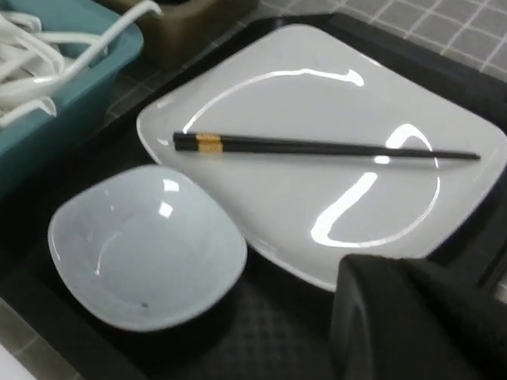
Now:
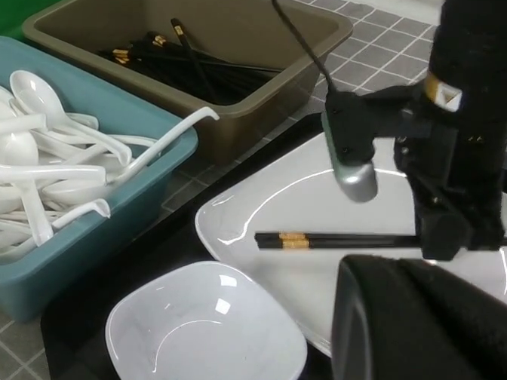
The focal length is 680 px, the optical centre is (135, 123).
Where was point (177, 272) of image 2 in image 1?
[120, 177]
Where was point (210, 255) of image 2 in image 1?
[152, 160]
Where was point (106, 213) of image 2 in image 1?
[52, 111]
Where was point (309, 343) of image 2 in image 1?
[250, 247]
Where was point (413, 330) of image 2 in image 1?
on the gripper
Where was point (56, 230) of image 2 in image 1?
out of view
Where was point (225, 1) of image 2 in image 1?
out of view
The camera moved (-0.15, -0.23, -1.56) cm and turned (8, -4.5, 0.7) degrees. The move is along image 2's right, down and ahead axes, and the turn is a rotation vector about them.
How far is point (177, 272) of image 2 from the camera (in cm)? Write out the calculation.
In image 1: (120, 177)
Lens distortion: small
With the camera's turn undone = (120, 177) rotated by (-8, 4.5, -0.7) degrees = (175, 274)
Disparity in x = 175 - 177 = -2 px, too small to triangulate
Depth by eye ≈ 52.6 cm
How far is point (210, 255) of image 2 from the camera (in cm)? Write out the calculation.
In image 1: (152, 160)
Lens distortion: small
With the camera's turn undone = (152, 160) rotated by (-8, 4.5, -0.7) degrees = (208, 257)
Disparity in x = 208 - 210 = -2 px, too small to triangulate
Depth by eye ≈ 56.7 cm
